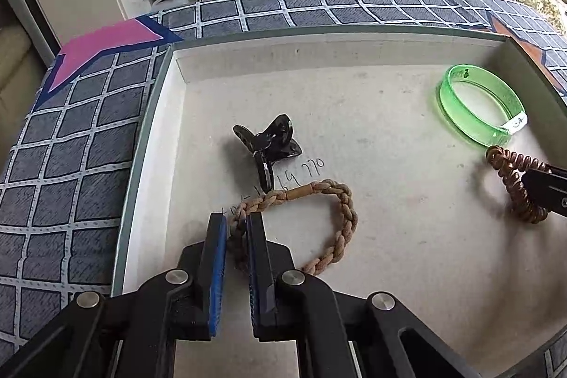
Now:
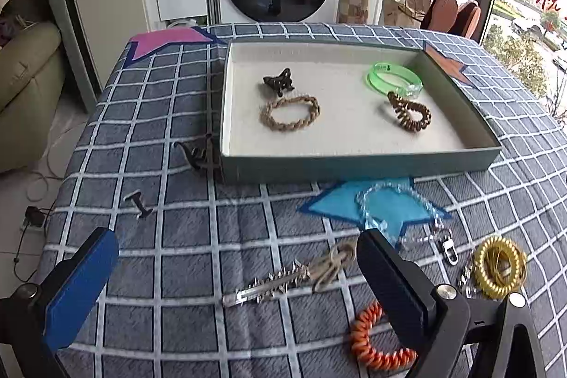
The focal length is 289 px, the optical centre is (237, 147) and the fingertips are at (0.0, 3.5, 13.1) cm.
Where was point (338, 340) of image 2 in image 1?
out of view
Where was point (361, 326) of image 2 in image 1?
out of view
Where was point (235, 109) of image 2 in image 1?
[170, 215]
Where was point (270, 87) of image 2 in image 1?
[247, 153]
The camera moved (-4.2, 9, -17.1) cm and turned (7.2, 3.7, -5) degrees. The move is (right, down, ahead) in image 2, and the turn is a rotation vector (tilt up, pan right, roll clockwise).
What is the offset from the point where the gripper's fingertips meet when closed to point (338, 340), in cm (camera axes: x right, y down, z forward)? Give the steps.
In image 1: out of view, so can't triangulate
Depth by eye ≈ 14.5 cm
Right of the camera ≈ 6.4 cm
Down from the camera ≈ 12.3 cm
From the fingertips = (right, down, depth) − fingertips = (6.4, 12.3, 14.5) − (0.0, 3.5, 13.1) = (6.4, 8.8, 1.4) cm
Is that point where the fingertips would close? no
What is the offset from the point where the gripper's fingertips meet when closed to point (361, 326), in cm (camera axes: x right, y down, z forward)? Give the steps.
In image 1: out of view, so can't triangulate
Depth by eye ≈ 14.4 cm
Right of the camera ≈ 7.8 cm
Down from the camera ≈ 11.3 cm
From the fingertips = (right, down, depth) − fingertips = (7.8, 11.3, 14.4) − (0.0, 3.5, 13.1) = (7.8, 7.8, 1.3) cm
Is that point where the fingertips would close? no
